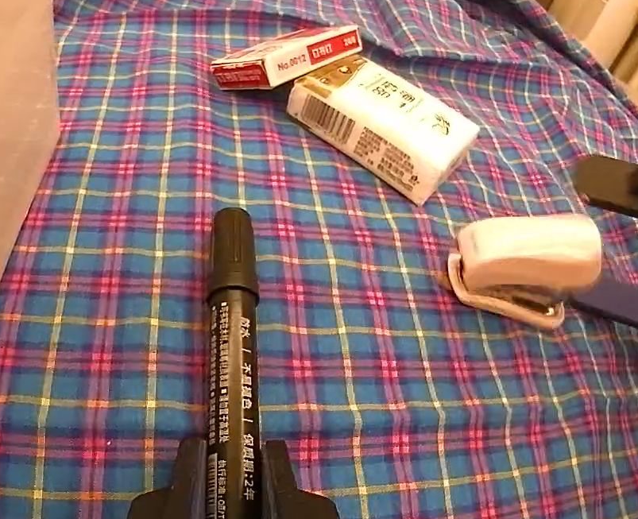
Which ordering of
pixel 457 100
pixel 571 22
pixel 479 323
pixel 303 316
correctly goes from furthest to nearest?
pixel 571 22 → pixel 457 100 → pixel 479 323 → pixel 303 316

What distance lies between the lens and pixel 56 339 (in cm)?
12.6

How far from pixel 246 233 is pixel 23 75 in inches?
3.39

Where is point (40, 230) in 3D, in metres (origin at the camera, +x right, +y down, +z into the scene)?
(-0.093, -0.012, 0.147)

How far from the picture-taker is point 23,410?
0.364 feet

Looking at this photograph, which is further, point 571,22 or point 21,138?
point 571,22

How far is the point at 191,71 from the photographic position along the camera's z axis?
0.222 m

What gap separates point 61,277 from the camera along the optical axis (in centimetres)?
13.9

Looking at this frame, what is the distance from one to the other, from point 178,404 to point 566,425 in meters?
0.141

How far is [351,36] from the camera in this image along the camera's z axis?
0.228 m

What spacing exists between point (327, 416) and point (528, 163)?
193 millimetres

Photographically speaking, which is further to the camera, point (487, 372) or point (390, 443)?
point (487, 372)

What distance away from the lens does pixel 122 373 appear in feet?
0.418

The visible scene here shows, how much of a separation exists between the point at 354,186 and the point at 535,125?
0.564ft

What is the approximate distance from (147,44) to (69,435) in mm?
204

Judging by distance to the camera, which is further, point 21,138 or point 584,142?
point 584,142

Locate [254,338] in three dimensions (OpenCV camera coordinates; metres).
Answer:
(-0.018, 0.022, 0.135)

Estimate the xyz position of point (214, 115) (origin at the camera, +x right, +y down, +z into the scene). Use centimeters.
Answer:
(-4.4, -6.4, 20.7)

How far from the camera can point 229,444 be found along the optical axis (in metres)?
0.110

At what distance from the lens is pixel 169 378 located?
0.131m

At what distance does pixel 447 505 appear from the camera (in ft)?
0.433

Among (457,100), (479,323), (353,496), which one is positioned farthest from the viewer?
(457,100)

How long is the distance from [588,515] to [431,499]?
0.234 feet
